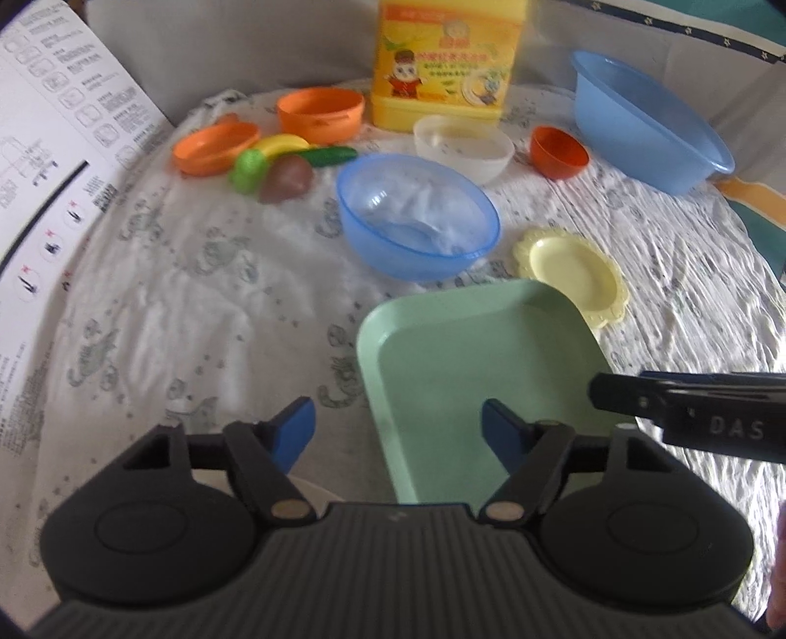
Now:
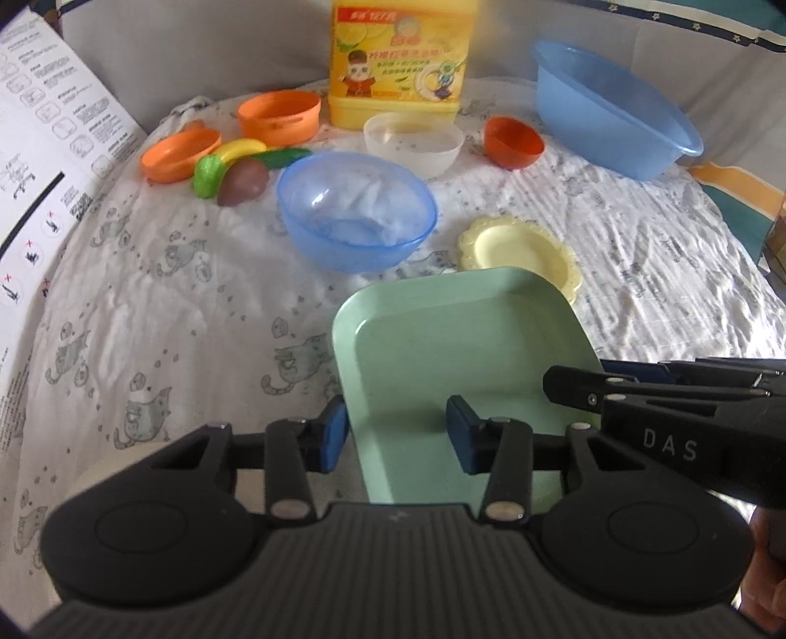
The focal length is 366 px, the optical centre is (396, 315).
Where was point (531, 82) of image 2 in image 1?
[569, 91]
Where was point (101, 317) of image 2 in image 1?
[131, 315]
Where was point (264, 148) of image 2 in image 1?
[306, 145]
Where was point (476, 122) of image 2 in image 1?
[516, 129]
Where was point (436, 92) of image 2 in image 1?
[482, 98]
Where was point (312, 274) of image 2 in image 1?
[367, 279]
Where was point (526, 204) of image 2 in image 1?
[572, 216]
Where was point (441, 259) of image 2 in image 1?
[496, 269]
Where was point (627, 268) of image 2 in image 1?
[667, 284]
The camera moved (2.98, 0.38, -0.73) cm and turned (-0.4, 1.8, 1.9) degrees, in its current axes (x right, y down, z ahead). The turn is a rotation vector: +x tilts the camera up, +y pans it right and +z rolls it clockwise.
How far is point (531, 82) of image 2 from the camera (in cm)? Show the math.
In image 1: (569, 91)
Lens distortion: too large to triangulate
Estimated depth ≈ 45.0 cm
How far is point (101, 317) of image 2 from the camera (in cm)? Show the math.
In image 1: (131, 315)
Lens distortion: too large to triangulate
Estimated depth ≈ 20.7 cm
